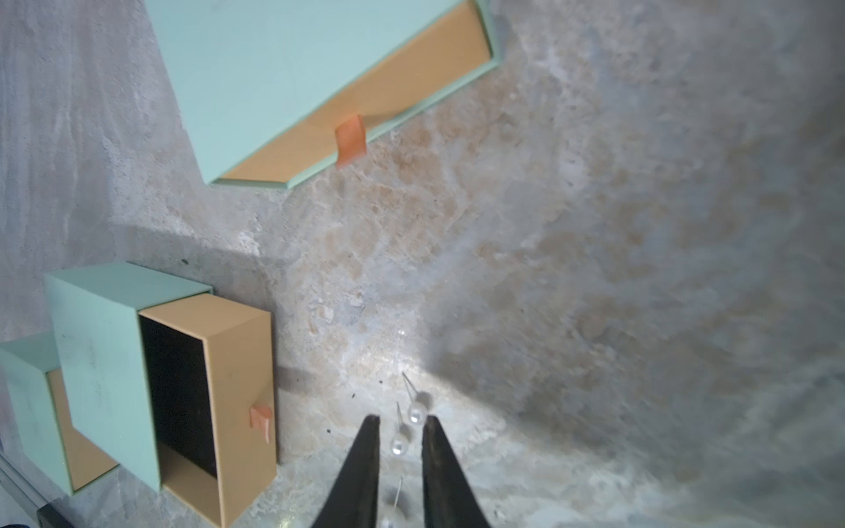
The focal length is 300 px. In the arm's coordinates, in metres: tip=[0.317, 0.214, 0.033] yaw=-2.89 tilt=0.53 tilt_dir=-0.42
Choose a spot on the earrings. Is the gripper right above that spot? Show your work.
Earrings: pixel (416, 415)
Spot straight below the gripper: (429, 396)
Error right in the image ~ -0.005 m
Error up in the image ~ -0.009 m
Image right, in the arm's axes = (cos(yaw), sin(yaw)) = (cos(-2.89), sin(-2.89)) = (-0.969, -0.249)
Image up, in the arm's axes = (-sin(yaw), cos(yaw)) = (0.249, -0.969)
Move = error right * image right + error up * image up = -0.005 * (-0.969, -0.249) + (-0.009) * (0.249, -0.969) = (0.003, 0.010) m
New position = tip + move = (0.317, 0.214) + (0.003, 0.010) = (0.320, 0.224) m
Distance to move = sqrt(0.003**2 + 0.010**2) = 0.010 m
Lined up (within 0.02 m)? 0.010 < 0.02, so yes
